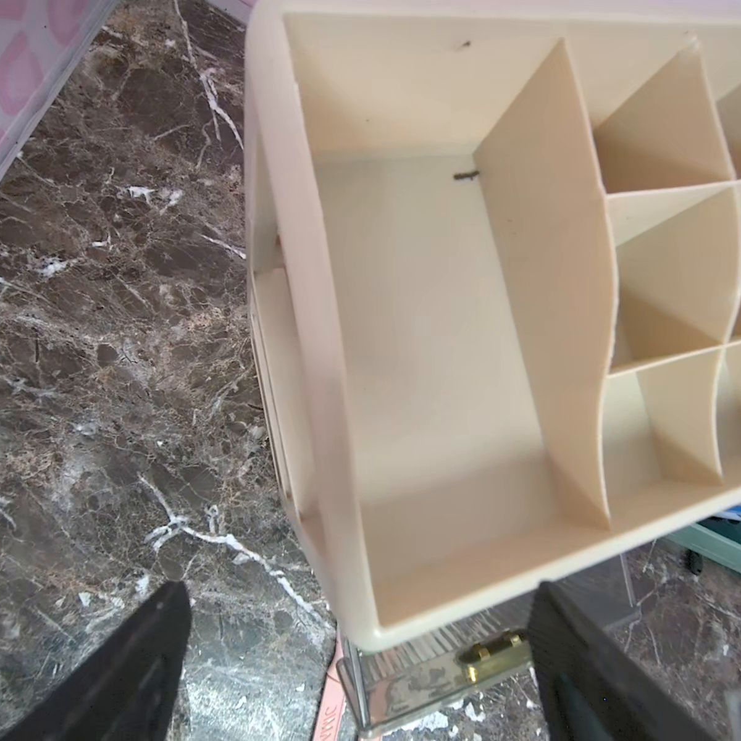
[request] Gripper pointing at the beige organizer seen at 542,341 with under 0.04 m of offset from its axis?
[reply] No.
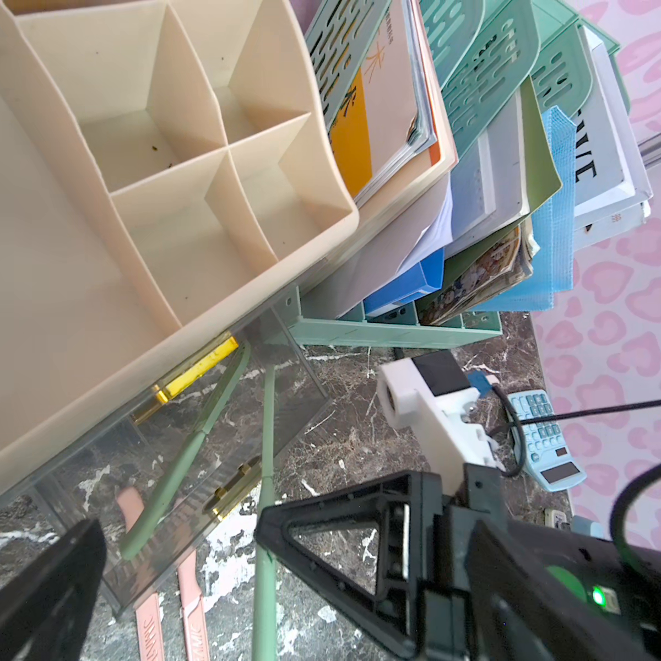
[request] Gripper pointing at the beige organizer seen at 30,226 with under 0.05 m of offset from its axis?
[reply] No.
